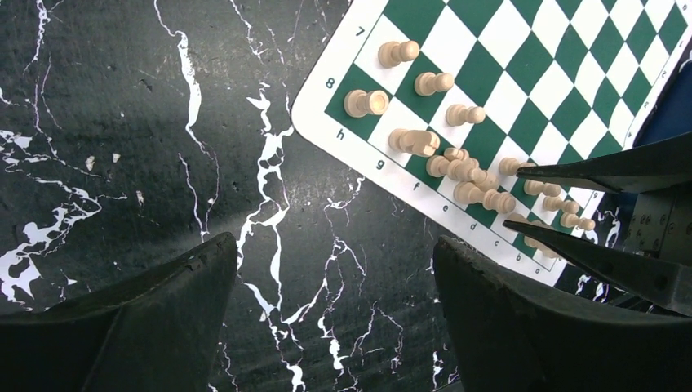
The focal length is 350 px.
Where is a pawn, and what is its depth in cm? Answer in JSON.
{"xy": [431, 83], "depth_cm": 23.1}
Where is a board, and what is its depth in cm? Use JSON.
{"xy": [563, 63], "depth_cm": 30.0}
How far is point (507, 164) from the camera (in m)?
0.292
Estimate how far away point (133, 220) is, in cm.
19.2
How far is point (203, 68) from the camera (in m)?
0.190
